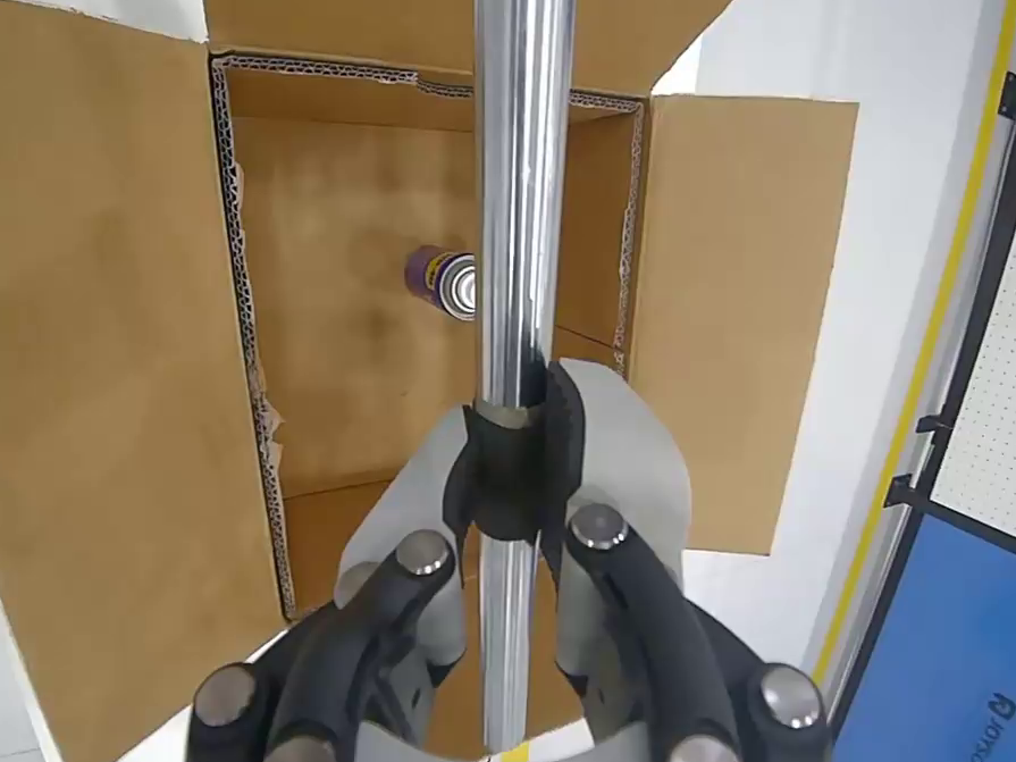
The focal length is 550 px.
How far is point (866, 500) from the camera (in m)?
2.125
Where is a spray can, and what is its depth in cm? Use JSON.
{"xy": [441, 277], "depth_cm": 36.9}
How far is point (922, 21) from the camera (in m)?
1.506
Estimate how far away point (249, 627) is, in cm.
28.9
